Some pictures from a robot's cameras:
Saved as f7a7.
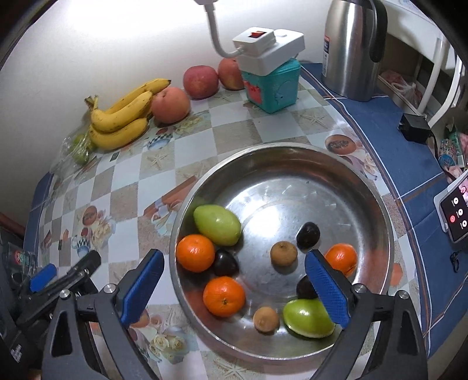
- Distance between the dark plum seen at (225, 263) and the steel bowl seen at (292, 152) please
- 14.6 cm.
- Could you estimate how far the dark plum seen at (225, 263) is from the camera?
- 17.0 cm.
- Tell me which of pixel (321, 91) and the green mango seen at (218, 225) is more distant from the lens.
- Pixel (321, 91).
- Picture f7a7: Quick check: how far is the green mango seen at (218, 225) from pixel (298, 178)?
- 11.5 cm.
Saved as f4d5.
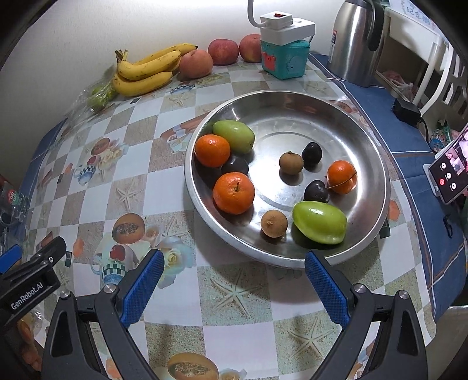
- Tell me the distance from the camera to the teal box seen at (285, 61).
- 24.7 cm.
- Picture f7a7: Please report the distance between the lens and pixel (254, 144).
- 24.8 cm.
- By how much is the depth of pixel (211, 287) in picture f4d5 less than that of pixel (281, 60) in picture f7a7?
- 2.5 cm.
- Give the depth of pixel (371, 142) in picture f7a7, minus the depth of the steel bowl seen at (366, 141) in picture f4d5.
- 3.7 cm.
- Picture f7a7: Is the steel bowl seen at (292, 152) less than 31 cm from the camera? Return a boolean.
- True
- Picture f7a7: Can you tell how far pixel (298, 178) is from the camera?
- 21.2 cm.
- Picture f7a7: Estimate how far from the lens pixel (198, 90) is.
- 30.1 cm.
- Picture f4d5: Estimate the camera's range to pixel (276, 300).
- 14.7 cm.
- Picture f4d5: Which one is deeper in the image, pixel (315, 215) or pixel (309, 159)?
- Pixel (309, 159).
